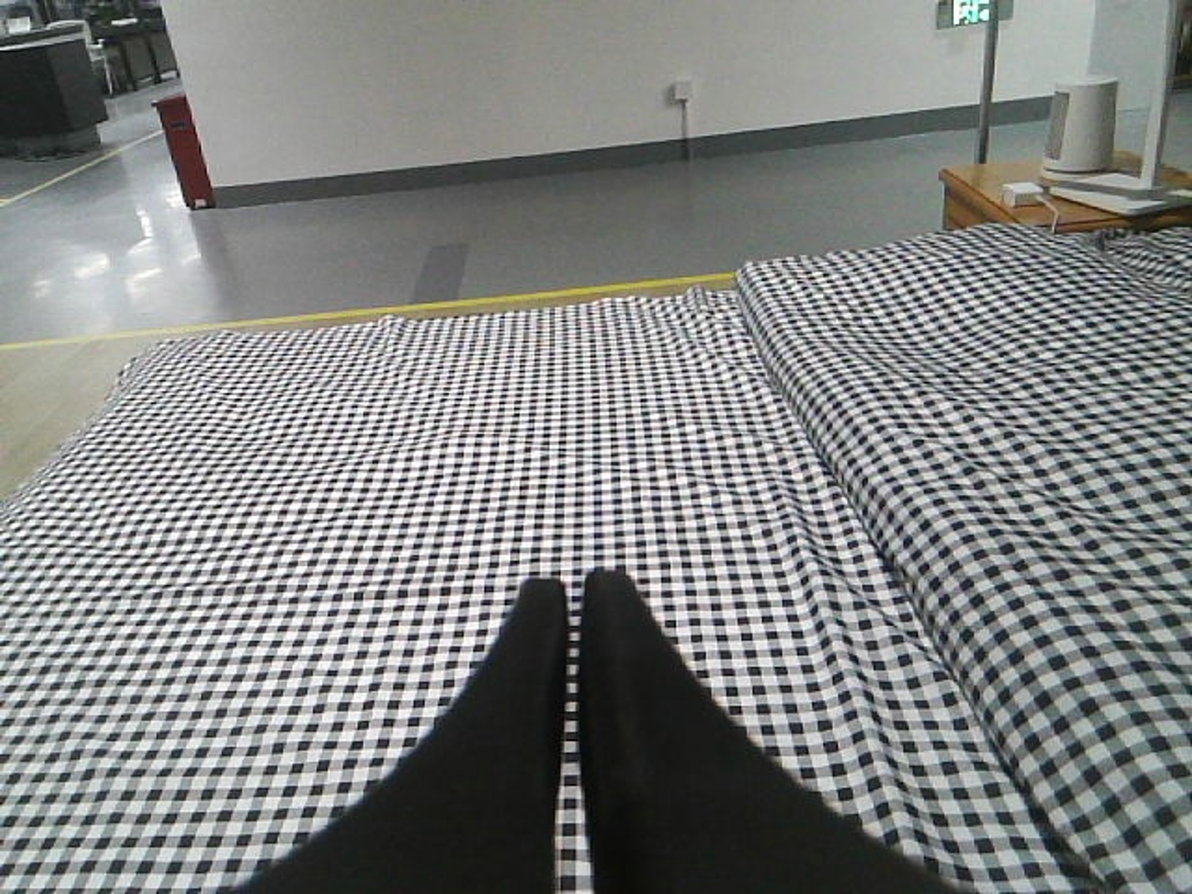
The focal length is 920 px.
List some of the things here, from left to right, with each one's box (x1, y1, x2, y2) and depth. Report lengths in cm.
checkered tablecloth: [0, 291, 1099, 894]; 89.0 cm
checkered tablecloth: [739, 227, 1192, 894]; 91.5 cm
white cylindrical container: [1043, 76, 1118, 175]; 181.0 cm

